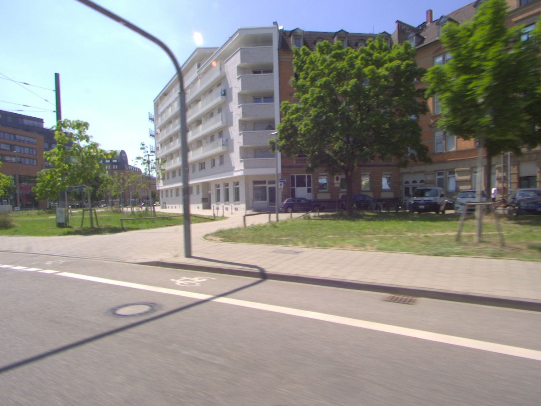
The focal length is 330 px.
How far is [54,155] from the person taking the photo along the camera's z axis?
18.9 meters

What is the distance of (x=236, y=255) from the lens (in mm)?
8839

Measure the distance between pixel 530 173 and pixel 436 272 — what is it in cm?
2697

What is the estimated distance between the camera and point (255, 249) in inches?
378

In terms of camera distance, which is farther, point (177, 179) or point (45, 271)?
point (177, 179)

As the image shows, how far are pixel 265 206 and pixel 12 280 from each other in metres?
29.7

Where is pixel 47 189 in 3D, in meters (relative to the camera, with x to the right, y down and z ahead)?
(-33.78, -1.87, 51.25)

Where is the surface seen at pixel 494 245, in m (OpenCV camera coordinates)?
(5.58, 1.01, 8.13)

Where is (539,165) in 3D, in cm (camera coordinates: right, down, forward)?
(2111, -281, 2558)

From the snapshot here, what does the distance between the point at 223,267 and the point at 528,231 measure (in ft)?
34.2

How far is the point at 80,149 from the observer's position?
17774mm

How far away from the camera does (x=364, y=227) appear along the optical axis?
46.1 ft

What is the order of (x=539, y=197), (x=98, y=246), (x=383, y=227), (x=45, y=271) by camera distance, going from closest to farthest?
1. (x=45, y=271)
2. (x=98, y=246)
3. (x=383, y=227)
4. (x=539, y=197)

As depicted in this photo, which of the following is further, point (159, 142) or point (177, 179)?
point (159, 142)

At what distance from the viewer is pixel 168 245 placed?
11.3 metres

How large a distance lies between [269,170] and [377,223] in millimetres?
20585

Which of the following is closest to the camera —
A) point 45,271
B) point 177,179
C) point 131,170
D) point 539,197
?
point 45,271

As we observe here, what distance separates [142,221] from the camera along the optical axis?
71.5ft

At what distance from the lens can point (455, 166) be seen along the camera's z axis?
31.2 m

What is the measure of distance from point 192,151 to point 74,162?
2976 cm

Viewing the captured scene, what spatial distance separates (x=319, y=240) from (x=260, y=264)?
366 cm

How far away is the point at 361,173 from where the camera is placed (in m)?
36.1

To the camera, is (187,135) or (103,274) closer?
(103,274)
